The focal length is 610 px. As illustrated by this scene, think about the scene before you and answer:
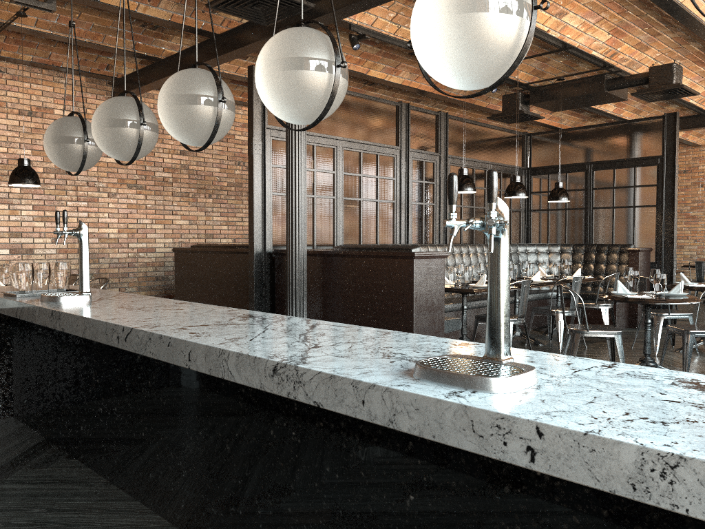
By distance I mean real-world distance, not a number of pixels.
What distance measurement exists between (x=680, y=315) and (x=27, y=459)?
20.8ft

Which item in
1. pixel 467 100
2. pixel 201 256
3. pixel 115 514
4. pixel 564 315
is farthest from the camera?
pixel 467 100

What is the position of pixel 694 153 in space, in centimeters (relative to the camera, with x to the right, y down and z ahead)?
(812, -264, 1450)

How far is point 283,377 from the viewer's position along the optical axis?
1771 mm

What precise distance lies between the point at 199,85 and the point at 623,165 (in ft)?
27.0

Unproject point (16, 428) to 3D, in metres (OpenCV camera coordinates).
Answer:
(-2.23, 1.09, 4.05)

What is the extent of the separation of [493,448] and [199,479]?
163 centimetres

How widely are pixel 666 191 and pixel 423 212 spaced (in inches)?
142

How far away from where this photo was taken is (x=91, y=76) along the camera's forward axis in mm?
8299

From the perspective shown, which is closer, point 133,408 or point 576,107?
point 133,408

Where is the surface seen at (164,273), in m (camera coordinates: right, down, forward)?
(-2.90, 0.14, 9.39)

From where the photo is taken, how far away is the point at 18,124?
790cm

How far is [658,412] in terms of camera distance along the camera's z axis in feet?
4.14

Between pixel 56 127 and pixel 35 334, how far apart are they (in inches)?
52.5

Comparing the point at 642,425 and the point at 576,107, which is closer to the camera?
the point at 642,425

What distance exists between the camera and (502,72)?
1.64 metres

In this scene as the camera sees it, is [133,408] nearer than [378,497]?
No

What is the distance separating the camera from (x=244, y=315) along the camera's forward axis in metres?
2.87

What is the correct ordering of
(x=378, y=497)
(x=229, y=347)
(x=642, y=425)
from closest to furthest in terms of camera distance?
(x=642, y=425) → (x=378, y=497) → (x=229, y=347)

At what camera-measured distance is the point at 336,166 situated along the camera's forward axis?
7.31 meters

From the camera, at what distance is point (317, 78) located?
2067 mm

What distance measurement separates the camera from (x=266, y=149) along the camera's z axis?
21.5ft

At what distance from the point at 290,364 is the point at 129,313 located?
1.50 m
